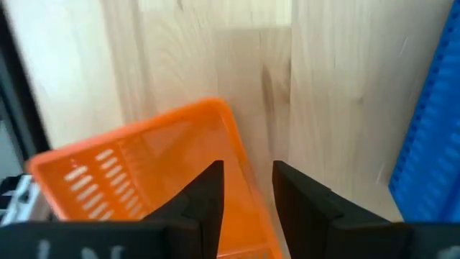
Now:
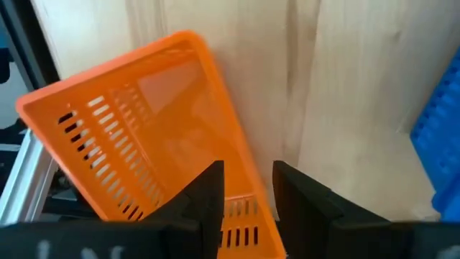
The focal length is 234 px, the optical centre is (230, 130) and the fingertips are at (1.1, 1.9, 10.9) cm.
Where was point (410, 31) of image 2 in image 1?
[372, 96]
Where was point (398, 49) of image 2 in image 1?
[364, 110]
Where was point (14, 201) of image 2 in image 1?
out of view
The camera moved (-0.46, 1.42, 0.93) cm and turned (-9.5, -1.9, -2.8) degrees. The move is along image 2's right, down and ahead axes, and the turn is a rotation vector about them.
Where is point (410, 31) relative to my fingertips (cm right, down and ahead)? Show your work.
Match in image 1: (372, 96)
Lens distortion: small
Without the rotation = (372, 96) rotated by (9.5, 1.9, 2.8) degrees = (391, 62)
Parallax in y = 62 − 31 = 31 px
Pixels from centre = 62 − 130 = -68 px
Depth = (focal length × move down − pixels from centre × move ahead) ÷ parallax = (234 × 1.42 − (-68) × 0.93) ÷ 31 = (332.28 − (-63.24)) ÷ 31 = 395.52 ÷ 31 = 12.8 cm
Right of the camera ≈ 10.1 cm
Down from the camera ≈ -5.5 cm
From the fingertips = (right, down, depth) − fingertips = (10.1, -5.5, 12.8) − (1.1, 1.9, 10.9) = (9.0, -7.4, 1.9) cm
Between the fingers? no
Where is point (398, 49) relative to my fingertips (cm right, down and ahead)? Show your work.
Match in image 1: (364, 110)
Lens distortion: small
Without the rotation = (364, 110) rotated by (9.5, 1.9, 2.8) degrees = (380, 76)
Parallax in y = 76 − 49 = 27 px
Pixels from centre = 76 − 130 = -54 px
Depth = (focal length × move down − pixels from centre × move ahead) ÷ parallax = (234 × 1.42 − (-54) × 0.93) ÷ 27 = (332.28 − (-50.22)) ÷ 27 = 382.5 ÷ 27 = 14.2 cm
Right of the camera ≈ 10.4 cm
Down from the camera ≈ -5.0 cm
From the fingertips = (right, down, depth) − fingertips = (10.4, -5.0, 14.2) − (1.1, 1.9, 10.9) = (9.3, -6.9, 3.3) cm
Between the fingers? no
